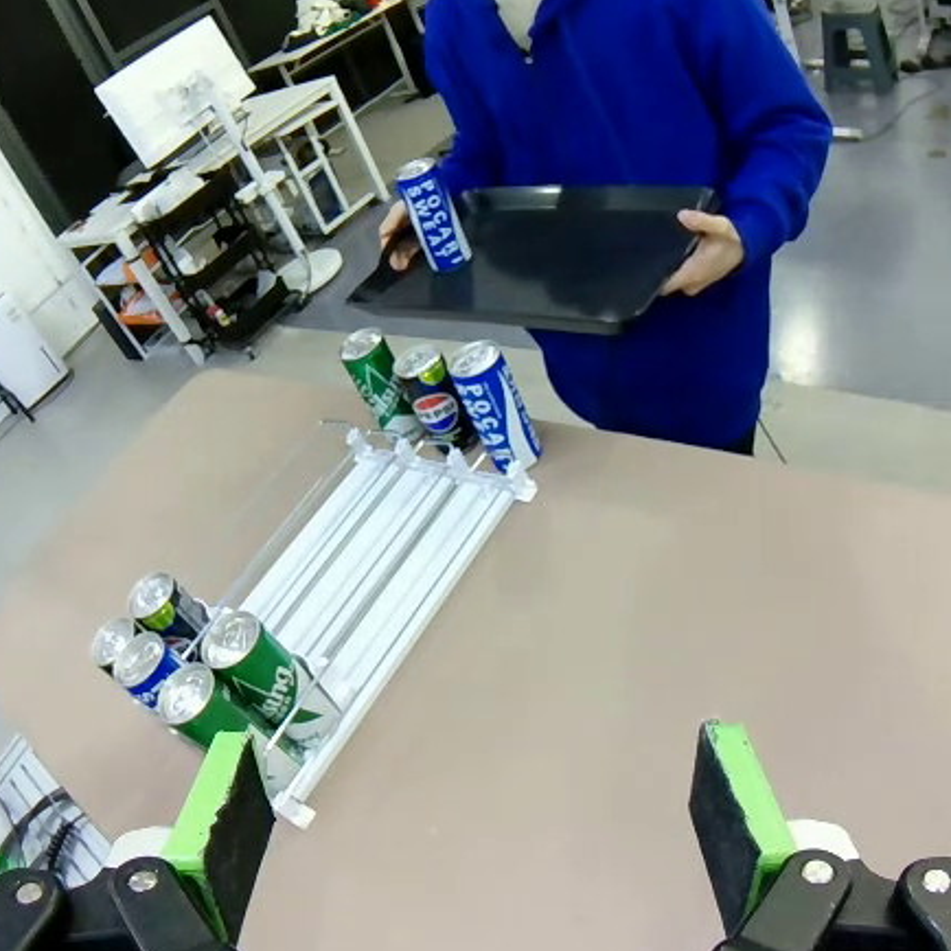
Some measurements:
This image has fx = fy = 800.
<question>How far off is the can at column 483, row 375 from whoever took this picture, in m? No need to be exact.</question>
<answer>approx. 0.71 metres</answer>
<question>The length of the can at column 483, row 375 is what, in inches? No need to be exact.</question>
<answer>approx. 5 inches</answer>
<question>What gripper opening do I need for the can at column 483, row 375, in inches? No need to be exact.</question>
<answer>approx. 2 inches</answer>
